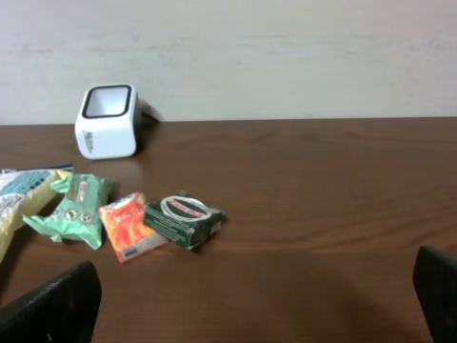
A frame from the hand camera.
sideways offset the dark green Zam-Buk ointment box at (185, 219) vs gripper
6.5 centimetres left

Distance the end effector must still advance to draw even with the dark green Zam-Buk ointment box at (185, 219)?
19.0 centimetres

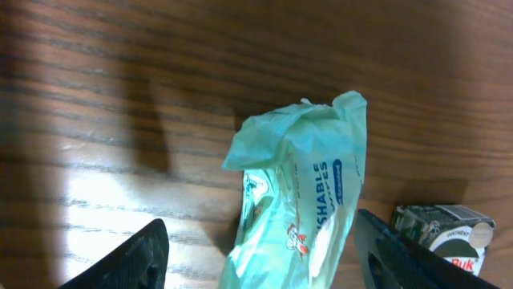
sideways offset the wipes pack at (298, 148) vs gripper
1.7 centimetres right

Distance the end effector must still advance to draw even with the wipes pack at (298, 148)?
1.5 centimetres

